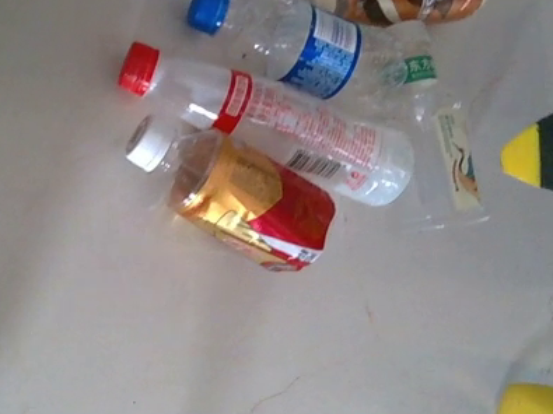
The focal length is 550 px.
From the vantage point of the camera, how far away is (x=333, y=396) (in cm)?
41.3

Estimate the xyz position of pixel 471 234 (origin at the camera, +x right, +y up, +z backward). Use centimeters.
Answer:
(17.3, -2.5, -51.7)

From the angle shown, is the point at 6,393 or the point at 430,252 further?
the point at 430,252

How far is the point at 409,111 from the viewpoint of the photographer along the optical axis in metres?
0.422

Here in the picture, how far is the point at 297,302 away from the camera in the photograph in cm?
40.2

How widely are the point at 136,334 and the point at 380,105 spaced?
0.785ft

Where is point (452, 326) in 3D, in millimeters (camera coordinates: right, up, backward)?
(150, -103, -492)

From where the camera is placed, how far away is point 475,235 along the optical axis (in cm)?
52.0

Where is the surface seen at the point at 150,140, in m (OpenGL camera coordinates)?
(-0.071, 0.038, -0.306)

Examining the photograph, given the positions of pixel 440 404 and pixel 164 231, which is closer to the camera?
pixel 164 231

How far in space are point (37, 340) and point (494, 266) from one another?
408 mm

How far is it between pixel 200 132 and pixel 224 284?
103mm

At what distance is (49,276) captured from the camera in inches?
12.03

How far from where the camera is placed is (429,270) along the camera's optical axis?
48.2 centimetres

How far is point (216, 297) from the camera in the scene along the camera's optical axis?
366 millimetres

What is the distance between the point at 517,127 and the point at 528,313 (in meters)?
0.181

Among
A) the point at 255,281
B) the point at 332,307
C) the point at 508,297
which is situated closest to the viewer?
the point at 255,281

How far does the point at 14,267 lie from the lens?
29.5cm

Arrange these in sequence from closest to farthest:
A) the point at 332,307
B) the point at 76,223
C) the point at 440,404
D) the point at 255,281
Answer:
the point at 76,223, the point at 255,281, the point at 332,307, the point at 440,404

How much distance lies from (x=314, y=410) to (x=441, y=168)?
0.197m

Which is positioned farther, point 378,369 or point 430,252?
point 430,252

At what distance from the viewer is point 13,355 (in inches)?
11.43

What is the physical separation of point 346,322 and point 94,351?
0.194m
